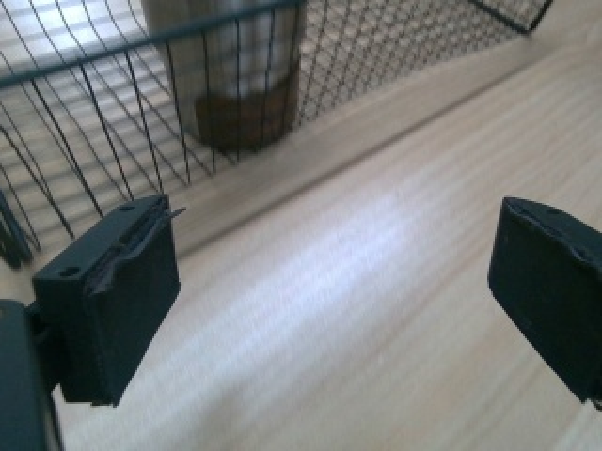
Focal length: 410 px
Where in the image do you see the cup, and how far from the camera (in mm)?
(234, 76), 174 millimeters

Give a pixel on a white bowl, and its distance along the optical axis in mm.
Not found.

distance camera the surface at (461, 98)
A rough figure will do.
260 millimeters.

Q: distance between the surface at (473, 143) and the surface at (185, 350)? A rough figure will do.
191 millimeters.

